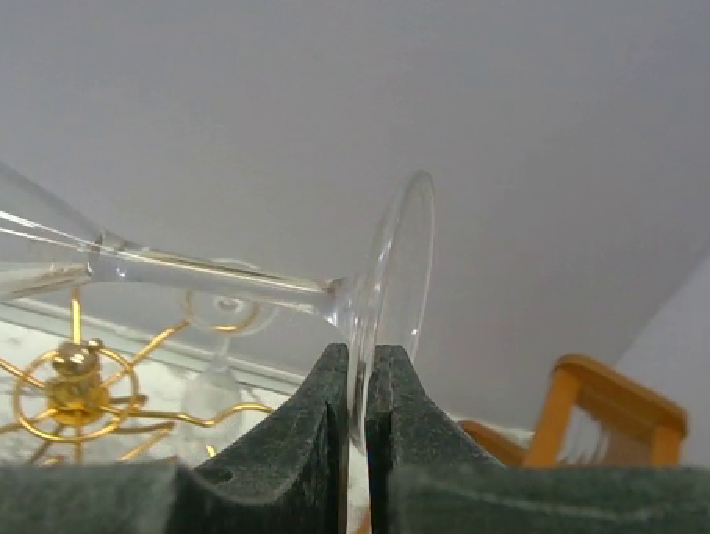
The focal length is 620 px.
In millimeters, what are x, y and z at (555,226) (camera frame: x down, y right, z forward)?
(-39, 192, 577)

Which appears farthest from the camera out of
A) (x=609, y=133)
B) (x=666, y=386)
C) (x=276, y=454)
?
(x=666, y=386)

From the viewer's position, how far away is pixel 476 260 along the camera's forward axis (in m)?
0.621

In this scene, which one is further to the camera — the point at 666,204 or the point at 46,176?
the point at 46,176

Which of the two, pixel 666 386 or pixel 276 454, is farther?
pixel 666 386

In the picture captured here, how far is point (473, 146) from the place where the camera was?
0.536m

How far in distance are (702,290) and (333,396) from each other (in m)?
0.567

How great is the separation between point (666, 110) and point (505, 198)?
6.00 inches

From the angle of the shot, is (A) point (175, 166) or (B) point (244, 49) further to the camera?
(A) point (175, 166)

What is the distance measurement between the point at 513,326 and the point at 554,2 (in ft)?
1.138

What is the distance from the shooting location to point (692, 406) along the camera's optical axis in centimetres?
53.7

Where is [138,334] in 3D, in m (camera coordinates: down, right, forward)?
(0.083, -0.264, 0.767)

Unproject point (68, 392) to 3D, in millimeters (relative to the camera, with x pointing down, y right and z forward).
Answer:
(71, -163, 358)

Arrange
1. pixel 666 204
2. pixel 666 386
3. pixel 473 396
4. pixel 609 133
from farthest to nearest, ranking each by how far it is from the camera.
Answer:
pixel 473 396 → pixel 666 386 → pixel 666 204 → pixel 609 133

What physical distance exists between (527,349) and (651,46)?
357mm

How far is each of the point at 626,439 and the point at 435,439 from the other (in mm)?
432

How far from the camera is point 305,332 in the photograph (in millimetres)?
728

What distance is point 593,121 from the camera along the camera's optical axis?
0.501 meters

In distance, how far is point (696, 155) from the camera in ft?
1.657

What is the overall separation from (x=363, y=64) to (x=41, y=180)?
14.24 inches

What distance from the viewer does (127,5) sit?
0.505 m

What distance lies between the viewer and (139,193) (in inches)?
24.94

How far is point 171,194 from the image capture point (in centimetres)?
62.6
